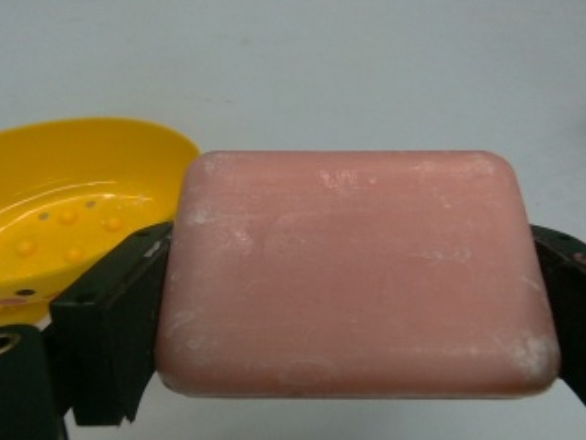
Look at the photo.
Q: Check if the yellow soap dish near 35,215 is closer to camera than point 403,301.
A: no
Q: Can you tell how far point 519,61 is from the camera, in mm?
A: 332 millimetres from the camera.
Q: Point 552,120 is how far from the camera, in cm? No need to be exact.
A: Close to 29 centimetres.
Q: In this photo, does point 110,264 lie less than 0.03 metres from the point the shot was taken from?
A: no
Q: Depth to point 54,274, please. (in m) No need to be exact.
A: Roughly 0.13 metres.
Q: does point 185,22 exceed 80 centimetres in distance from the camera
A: no
